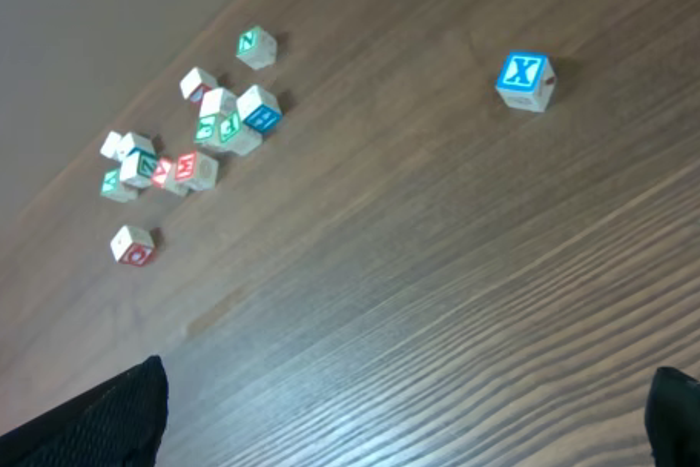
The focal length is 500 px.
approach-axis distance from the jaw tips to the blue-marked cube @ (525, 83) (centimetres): 27.9
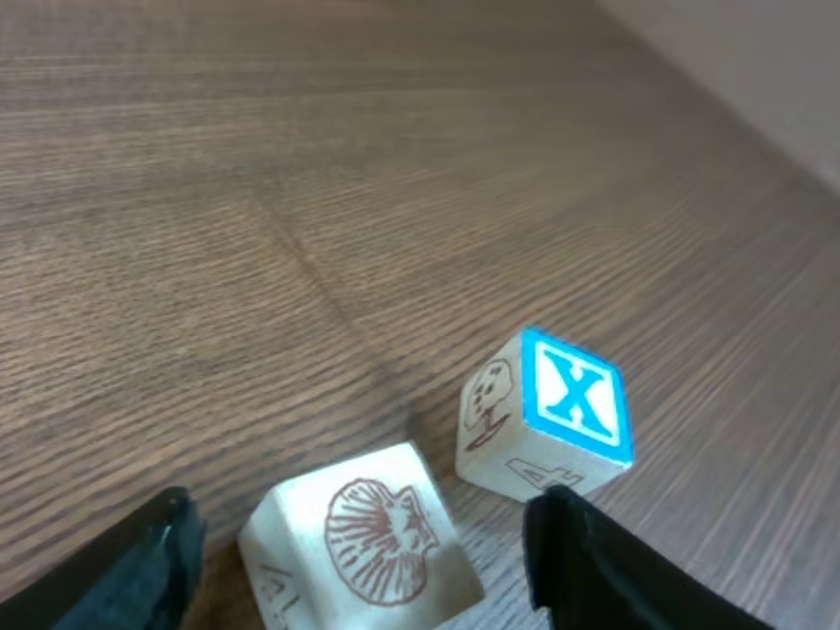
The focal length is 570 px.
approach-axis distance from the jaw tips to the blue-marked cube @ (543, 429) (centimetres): 3.0
